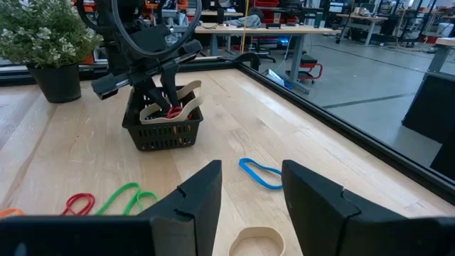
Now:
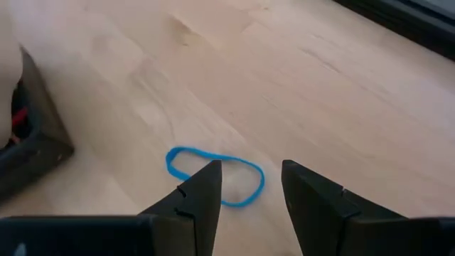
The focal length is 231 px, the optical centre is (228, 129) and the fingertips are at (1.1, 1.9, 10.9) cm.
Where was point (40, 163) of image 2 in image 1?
[184, 137]
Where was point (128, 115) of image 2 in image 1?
[224, 143]
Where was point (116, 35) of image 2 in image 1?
[228, 116]
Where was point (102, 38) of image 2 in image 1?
[220, 114]
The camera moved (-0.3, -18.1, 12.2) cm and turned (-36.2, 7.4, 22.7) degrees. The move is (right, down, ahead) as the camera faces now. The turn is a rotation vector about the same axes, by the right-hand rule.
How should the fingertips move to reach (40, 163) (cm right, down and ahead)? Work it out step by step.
Same point in image 1: (184, 137)
Lens distortion: small
With the camera's turn undone = (184, 137) rotated by (36.2, -7.4, -22.7) degrees = (116, 3)
Parallax in y = 3 - 163 = -160 px
Pixels from centre = 3 - 129 = -126 px
Depth = (focal length × move down - pixels from centre × move ahead) / parallax = (231 × (-18.1) - (-126) × 12.2) / (-160) = (-4181.1 - (-1537.2)) / (-160) = -2643.9 / (-160) = 16.5 cm
Right of the camera ≈ -13.6 cm
Down from the camera ≈ 2.4 cm
From the fingertips = (right, down, depth) - fingertips = (-13.6, 2.4, 16.5) - (1.1, 1.9, 10.9) = (-14.7, 0.5, 5.6) cm
Would the fingertips close on that exact spot? no
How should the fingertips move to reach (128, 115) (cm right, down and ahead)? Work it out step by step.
Same point in image 1: (224, 143)
Lens distortion: small
With the camera's turn undone = (224, 143) rotated by (36.2, -7.4, -22.7) degrees = (164, -8)
Parallax in y = -8 - 115 = -123 px
Pixels from centre = -8 - 129 = -137 px
Depth = (focal length × move down - pixels from centre × move ahead) / parallax = (231 × (-18.1) - (-137) × 12.2) / (-123) = (-4181.1 - (-1671.4)) / (-123) = -2509.7 / (-123) = 20.4 cm
Right of the camera = (x - centre x) × depth / focal length = (128 - 228) × 20.4 / 231 = -8.8 cm
Down from the camera = (y - centre y) × depth / focal length = (115 - 129) × 20.4 / 231 = -1.2 cm
From the fingertips = (right, down, depth) - fingertips = (-8.8, -1.2, 20.4) - (1.1, 1.9, 10.9) = (-9.9, -3.1, 9.5) cm
Would the fingertips close on that exact spot? no
